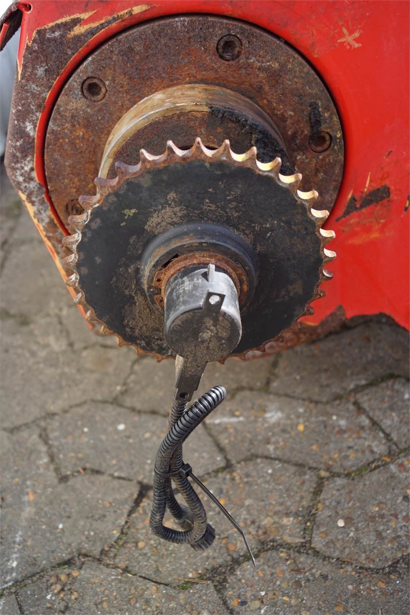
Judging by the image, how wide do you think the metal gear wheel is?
About 9.6 inches.
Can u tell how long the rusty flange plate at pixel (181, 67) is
About 10.8 inches.
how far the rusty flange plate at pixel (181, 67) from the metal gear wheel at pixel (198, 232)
About 7.7 inches.
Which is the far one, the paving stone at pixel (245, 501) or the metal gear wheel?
The paving stone.
